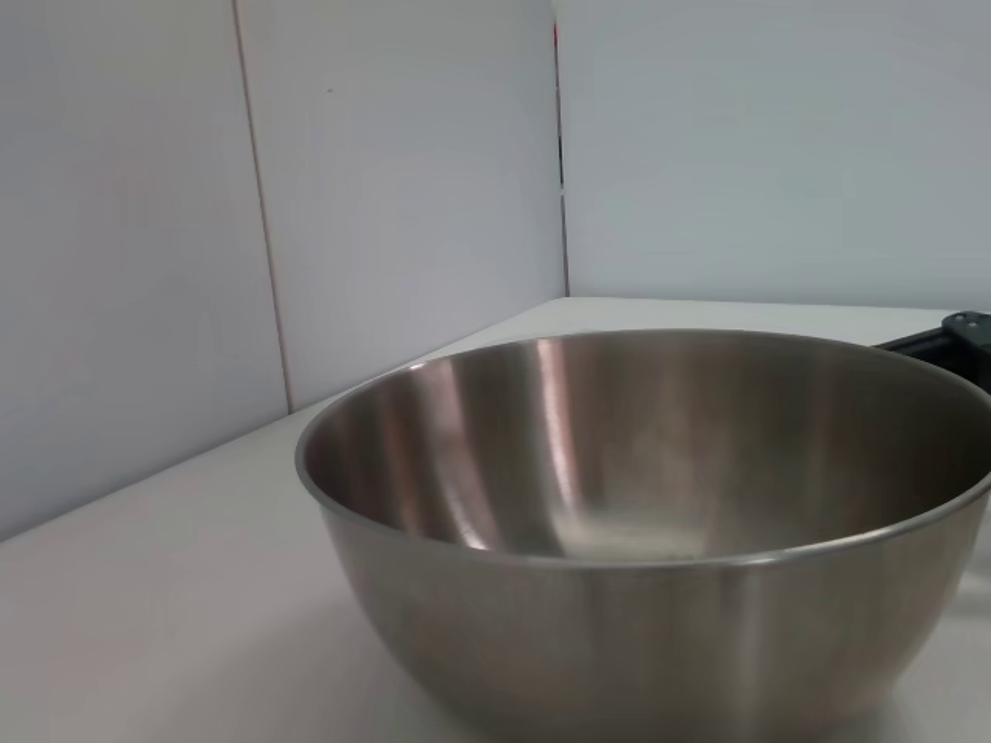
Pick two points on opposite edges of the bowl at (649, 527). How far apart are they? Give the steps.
Physical size: about 16.9 cm
Edge pixels: (332, 536), (974, 536)
Size in the image = 974 - 332 = 642 px
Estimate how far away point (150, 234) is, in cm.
53.1
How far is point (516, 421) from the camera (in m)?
0.41
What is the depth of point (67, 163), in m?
0.49
